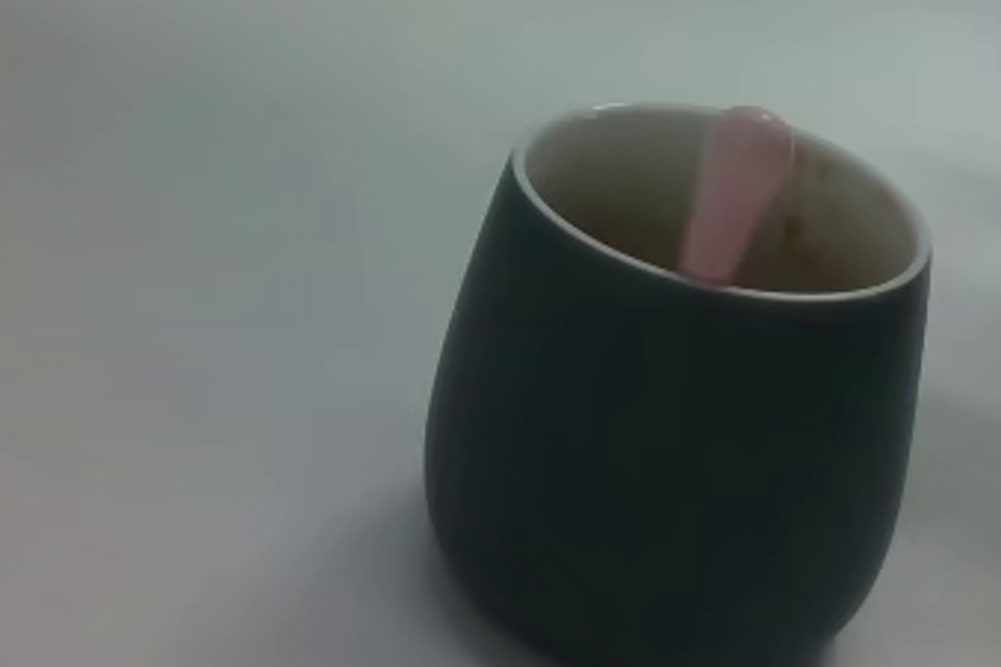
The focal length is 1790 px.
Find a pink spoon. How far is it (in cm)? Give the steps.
Position in the image: (745, 160)
Opposite edges: (694, 186), (771, 205)
Span in the image = sqrt((771 - 694)^2 + (205 - 186)^2) = 79 px
Physical span ≈ 1.2 cm
Distance from the camera = focal length * physical span / span in the image = 1790 * 1.2 / 79 = 27.2 cm
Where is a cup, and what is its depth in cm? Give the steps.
Position in the image: (668, 455)
Opposite edges: (446, 340), (907, 455)
Span in the image = sqrt((907 - 446)^2 + (455 - 340)^2) = 475 px
Physical span ≈ 8.8 cm
Distance from the camera = focal length * physical span / span in the image = 1790 * 8.8 / 475 = 33.2 cm
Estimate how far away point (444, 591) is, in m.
0.355
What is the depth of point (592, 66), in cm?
62.5
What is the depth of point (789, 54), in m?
0.662
